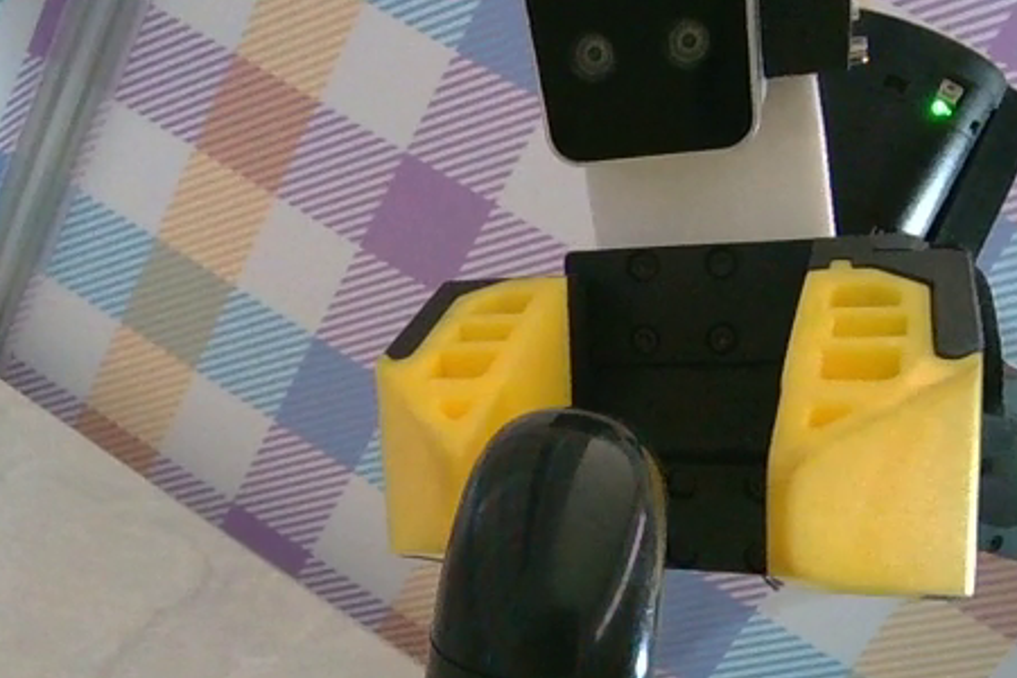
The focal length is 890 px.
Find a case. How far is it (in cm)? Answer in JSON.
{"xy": [545, 649], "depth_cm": 6.9}
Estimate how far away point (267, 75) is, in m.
0.750
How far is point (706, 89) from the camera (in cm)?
16.4
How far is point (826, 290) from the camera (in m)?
0.144
